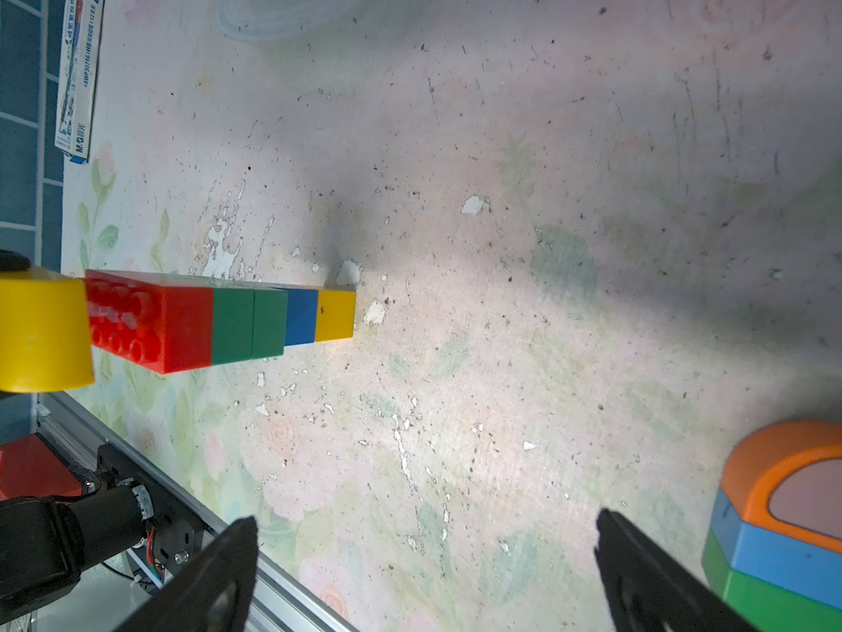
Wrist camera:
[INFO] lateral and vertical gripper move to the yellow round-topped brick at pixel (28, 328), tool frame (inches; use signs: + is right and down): (-4.7, -1.5)
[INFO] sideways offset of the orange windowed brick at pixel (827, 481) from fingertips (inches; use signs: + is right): +5.8
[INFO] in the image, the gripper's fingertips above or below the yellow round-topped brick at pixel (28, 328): below
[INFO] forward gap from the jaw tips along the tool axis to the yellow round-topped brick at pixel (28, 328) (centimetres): 3.3
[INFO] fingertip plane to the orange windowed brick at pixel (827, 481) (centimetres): 3.0
